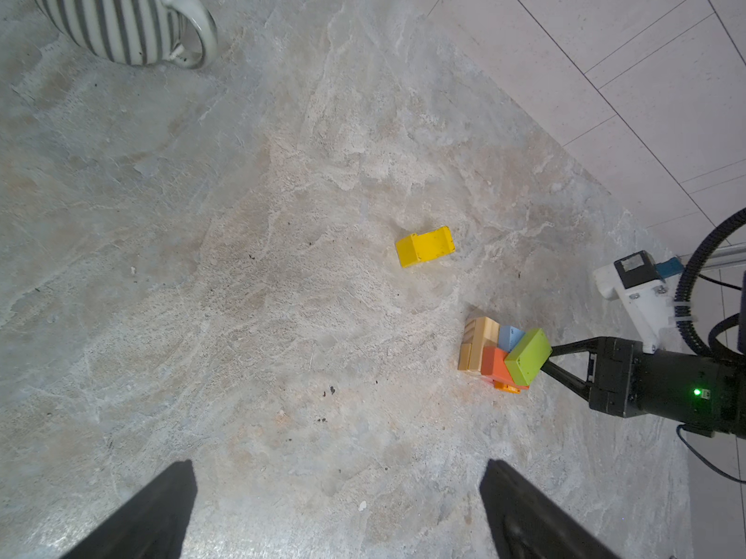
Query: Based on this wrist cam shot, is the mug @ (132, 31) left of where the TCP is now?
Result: yes
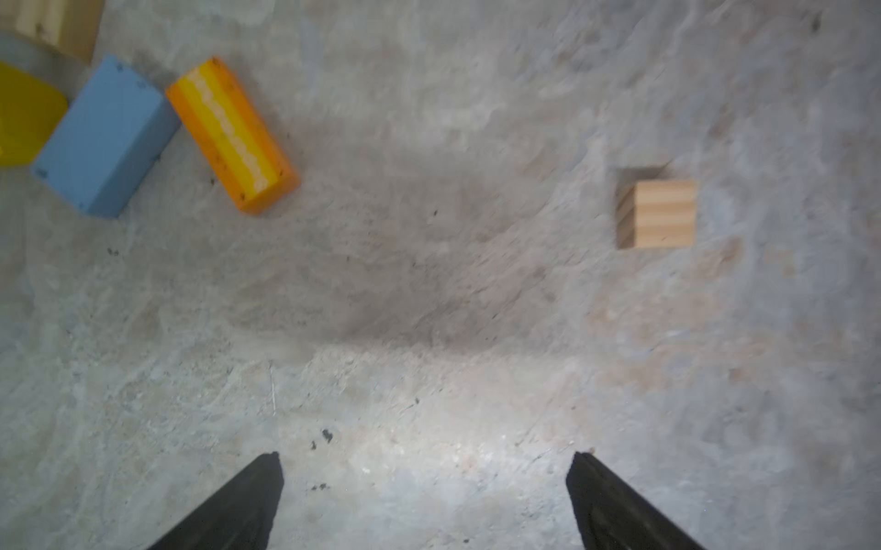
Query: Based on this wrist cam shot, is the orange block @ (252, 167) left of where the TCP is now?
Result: yes
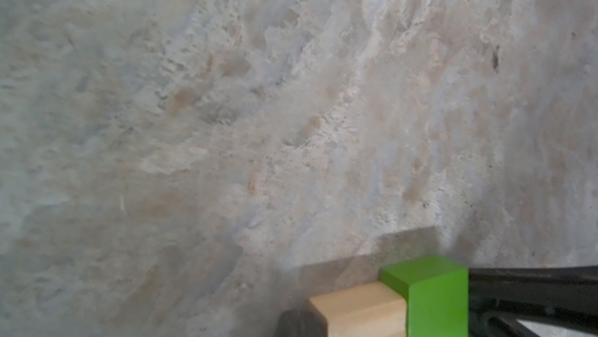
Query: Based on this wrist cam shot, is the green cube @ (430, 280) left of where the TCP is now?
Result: no
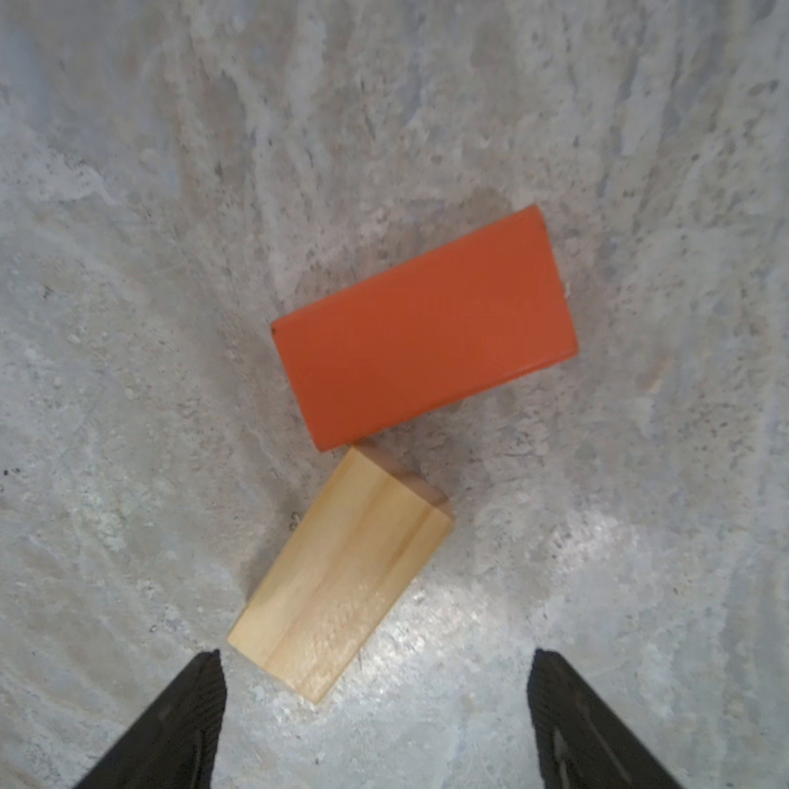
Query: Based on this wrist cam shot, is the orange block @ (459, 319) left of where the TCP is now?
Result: no
